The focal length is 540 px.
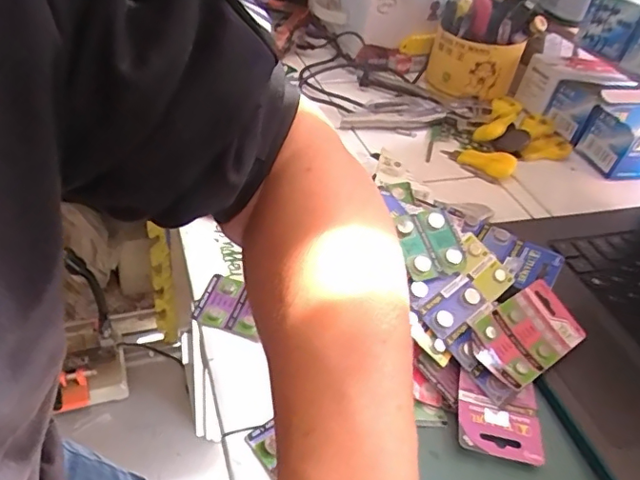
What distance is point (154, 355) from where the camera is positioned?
3.947 ft

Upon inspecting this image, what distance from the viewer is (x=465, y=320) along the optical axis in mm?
374

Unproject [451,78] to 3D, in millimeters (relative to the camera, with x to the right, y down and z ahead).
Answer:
(170, -209, 707)

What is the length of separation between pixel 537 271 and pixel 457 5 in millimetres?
379

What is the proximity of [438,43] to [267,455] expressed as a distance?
56.7cm

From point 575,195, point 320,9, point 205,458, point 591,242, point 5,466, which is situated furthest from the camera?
point 205,458

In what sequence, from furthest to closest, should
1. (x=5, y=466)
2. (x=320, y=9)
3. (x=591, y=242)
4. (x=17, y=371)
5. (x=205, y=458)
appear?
1. (x=205, y=458)
2. (x=320, y=9)
3. (x=591, y=242)
4. (x=5, y=466)
5. (x=17, y=371)

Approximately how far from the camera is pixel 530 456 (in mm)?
332

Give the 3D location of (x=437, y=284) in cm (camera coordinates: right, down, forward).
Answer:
(8.2, 3.1, 38.0)

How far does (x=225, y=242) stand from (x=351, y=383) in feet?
0.917

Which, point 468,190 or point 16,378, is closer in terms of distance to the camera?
point 16,378

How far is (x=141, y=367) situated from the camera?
1179mm

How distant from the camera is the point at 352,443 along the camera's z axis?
181 millimetres

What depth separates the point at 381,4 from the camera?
27.49 inches

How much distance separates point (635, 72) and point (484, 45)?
0.160 m

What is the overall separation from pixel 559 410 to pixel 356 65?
1.757 ft

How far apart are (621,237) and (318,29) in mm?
543

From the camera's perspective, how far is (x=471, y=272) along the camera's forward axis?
0.397 meters

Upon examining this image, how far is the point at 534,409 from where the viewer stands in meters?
0.354

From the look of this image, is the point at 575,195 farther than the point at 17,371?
Yes

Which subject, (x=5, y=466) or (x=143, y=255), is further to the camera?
(x=143, y=255)

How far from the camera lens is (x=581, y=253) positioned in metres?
0.475

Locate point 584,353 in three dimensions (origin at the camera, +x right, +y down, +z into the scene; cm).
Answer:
(18.3, 7.9, 38.5)
